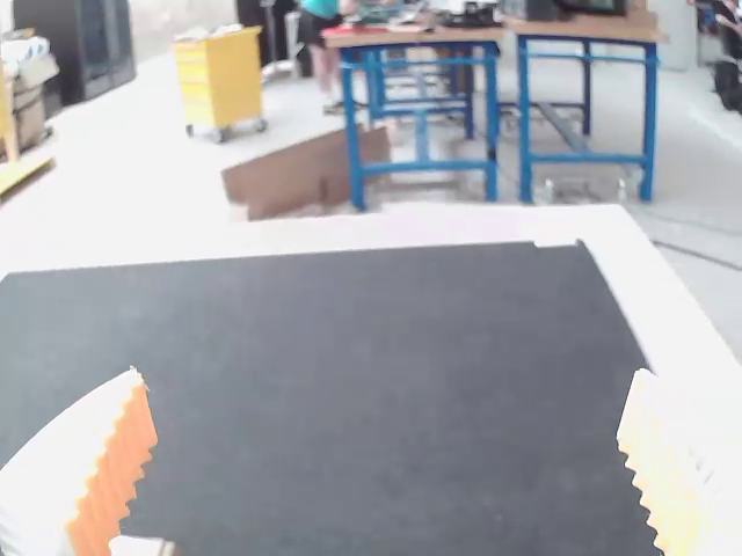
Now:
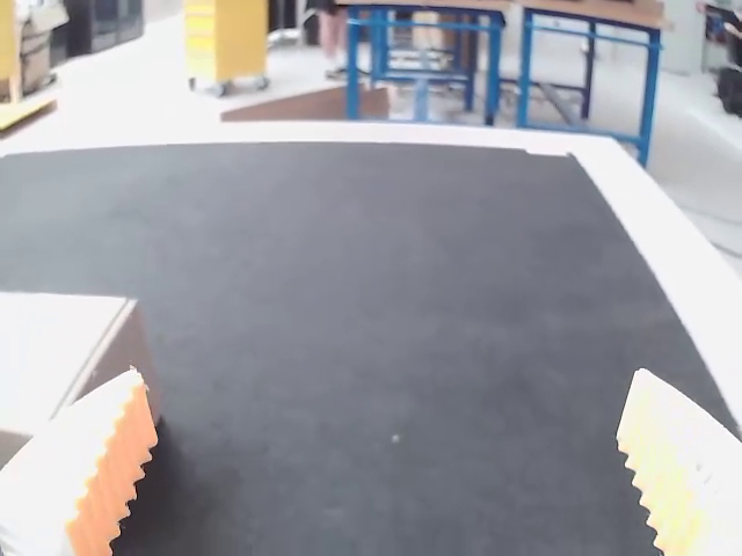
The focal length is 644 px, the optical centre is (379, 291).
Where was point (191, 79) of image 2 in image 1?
[189, 126]
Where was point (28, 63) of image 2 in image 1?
[22, 119]
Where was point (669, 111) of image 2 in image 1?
[669, 115]
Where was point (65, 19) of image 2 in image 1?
[56, 71]
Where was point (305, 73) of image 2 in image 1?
[303, 109]
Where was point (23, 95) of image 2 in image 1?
[20, 152]
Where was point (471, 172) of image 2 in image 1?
[478, 278]
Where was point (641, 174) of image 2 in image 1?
[650, 251]
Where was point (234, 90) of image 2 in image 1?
[233, 135]
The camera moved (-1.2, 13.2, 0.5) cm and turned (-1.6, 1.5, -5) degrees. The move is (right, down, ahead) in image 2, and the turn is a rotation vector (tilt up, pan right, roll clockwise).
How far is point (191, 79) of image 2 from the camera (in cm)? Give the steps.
Match in image 1: (189, 126)
Lens distortion: too large to triangulate
Depth ≈ 535.7 cm
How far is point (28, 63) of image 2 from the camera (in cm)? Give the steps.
Match in image 1: (22, 119)
Lens distortion: too large to triangulate
Depth ≈ 558.2 cm
